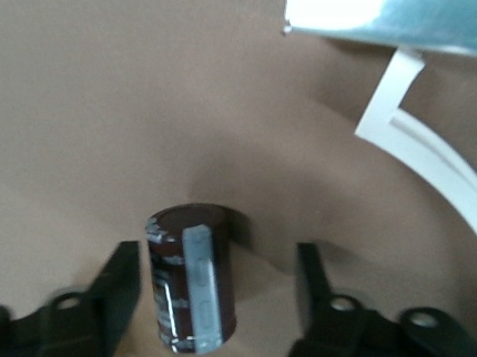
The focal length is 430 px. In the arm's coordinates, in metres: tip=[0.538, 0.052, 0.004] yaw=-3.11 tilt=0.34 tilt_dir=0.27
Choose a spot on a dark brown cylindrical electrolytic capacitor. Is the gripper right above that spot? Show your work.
Dark brown cylindrical electrolytic capacitor: at (186, 235)
Where the gripper would land: (216, 277)
Offset right in the picture ≈ -0.001 m
Offset up in the picture ≈ 0.026 m
Picture right, in the arm's axes = (cos(yaw), sin(yaw)) = (cos(-3.11), sin(-3.11)) = (-1.000, -0.032)
Picture up, in the arm's axes = (-sin(yaw), cos(yaw)) = (0.032, -1.000)
Move = offset right * picture right + offset up * picture up = -0.001 * (-1.000, -0.032) + 0.026 * (0.032, -1.000) = (0.002, -0.026) m
Goal = tip + move = (0.538, 0.052) + (0.002, -0.026) = (0.540, 0.026) m
Distance to move = sqrt(0.002^2 + (-0.026)^2) = 0.026 m
Lined up (within 0.02 m)? 0.026 >= 0.02, so no
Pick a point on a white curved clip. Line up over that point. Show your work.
White curved clip: at (386, 126)
Where the gripper would land: (216, 277)
Offset right in the picture ≈ 0.060 m
Offset up in the picture ≈ 0.065 m
Picture right, in the arm's axes = (cos(yaw), sin(yaw)) = (cos(-3.11), sin(-3.11)) = (-1.000, -0.032)
Picture up, in the arm's axes = (-sin(yaw), cos(yaw)) = (0.032, -1.000)
Move = offset right * picture right + offset up * picture up = 0.060 * (-1.000, -0.032) + 0.065 * (0.032, -1.000) = (-0.058, -0.067) m
Goal = tip + move = (0.538, 0.052) + (-0.058, -0.067) = (0.480, -0.015) m
Distance to move = sqrt((-0.058)^2 + (-0.067)^2) = 0.089 m
Lined up already (within 0.02 m)? 0.089 >= 0.02, so no
